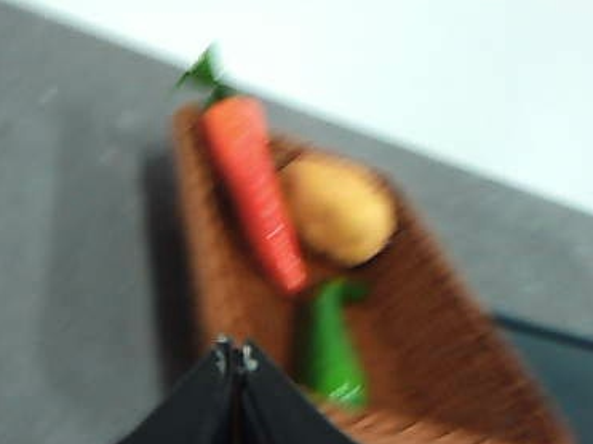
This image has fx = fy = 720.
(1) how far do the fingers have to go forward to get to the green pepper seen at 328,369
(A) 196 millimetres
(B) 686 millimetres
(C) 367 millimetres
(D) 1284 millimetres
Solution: (A) 196 millimetres
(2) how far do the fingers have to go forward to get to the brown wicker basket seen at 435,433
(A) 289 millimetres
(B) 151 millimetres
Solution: (B) 151 millimetres
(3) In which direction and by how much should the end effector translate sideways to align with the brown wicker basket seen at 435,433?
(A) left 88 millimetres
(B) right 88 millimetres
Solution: (B) right 88 millimetres
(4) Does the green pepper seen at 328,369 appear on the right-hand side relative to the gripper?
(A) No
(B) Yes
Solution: (B) Yes
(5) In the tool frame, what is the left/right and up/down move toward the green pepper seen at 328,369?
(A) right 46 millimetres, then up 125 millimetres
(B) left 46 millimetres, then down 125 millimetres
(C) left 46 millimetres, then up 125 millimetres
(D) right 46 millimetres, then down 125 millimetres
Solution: (D) right 46 millimetres, then down 125 millimetres
